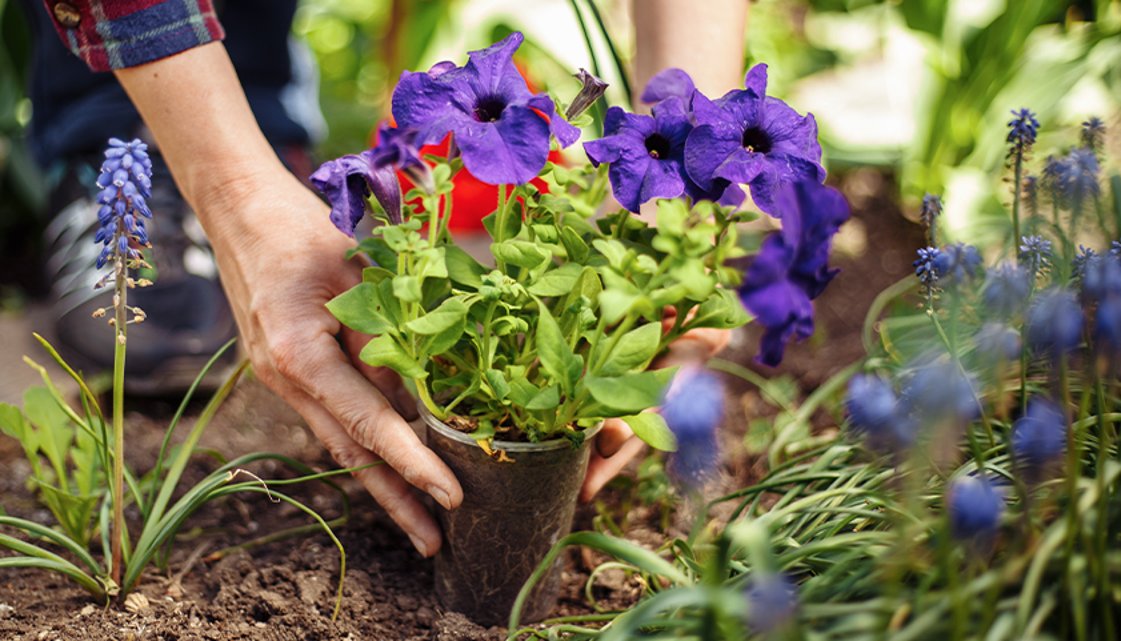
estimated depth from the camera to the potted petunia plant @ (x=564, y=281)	395 mm
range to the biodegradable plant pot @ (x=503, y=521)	428 mm
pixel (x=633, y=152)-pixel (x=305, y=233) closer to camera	pixel (x=633, y=152)
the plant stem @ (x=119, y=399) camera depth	406 mm
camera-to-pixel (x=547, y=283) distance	394 mm
